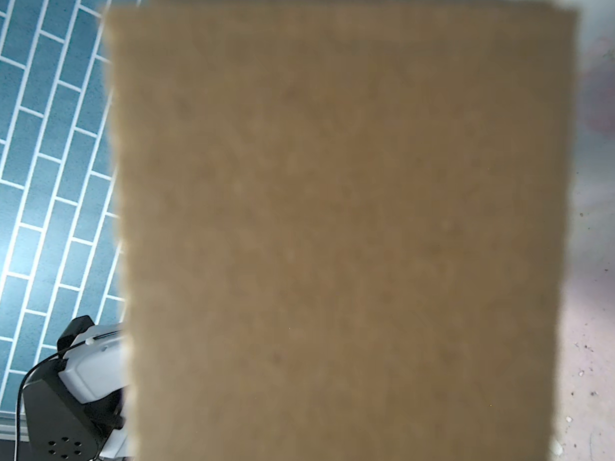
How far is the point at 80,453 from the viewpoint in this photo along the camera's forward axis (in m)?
0.366

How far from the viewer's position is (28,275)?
2.292 feet

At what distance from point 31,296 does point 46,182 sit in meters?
0.208

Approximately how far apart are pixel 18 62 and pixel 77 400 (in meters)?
0.560

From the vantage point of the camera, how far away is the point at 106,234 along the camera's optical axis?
707mm

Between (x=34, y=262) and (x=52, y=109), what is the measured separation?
10.51 inches

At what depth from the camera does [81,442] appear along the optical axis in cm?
36.3

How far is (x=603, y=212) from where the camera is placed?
0.897ft

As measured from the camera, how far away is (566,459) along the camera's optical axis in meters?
0.249

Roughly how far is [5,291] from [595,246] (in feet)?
3.017

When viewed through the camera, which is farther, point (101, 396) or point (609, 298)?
point (101, 396)

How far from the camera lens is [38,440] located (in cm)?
35.6

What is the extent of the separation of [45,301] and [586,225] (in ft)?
2.885

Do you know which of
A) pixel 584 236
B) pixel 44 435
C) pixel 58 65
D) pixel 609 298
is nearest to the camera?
pixel 609 298

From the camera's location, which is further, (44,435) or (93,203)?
(93,203)

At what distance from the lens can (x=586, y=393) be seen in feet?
0.814

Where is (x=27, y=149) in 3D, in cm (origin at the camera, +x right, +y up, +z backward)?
(-48.6, 13.5, -65.3)

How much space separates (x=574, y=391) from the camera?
0.256 m

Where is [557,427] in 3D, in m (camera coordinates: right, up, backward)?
(0.209, -0.154, -0.261)

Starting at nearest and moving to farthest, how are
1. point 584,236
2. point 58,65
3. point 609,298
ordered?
point 609,298 < point 584,236 < point 58,65

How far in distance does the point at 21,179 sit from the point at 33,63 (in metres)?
0.190

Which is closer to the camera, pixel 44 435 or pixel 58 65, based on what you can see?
pixel 44 435

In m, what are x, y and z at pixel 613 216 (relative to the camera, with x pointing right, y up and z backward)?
(0.265, 0.011, -0.264)
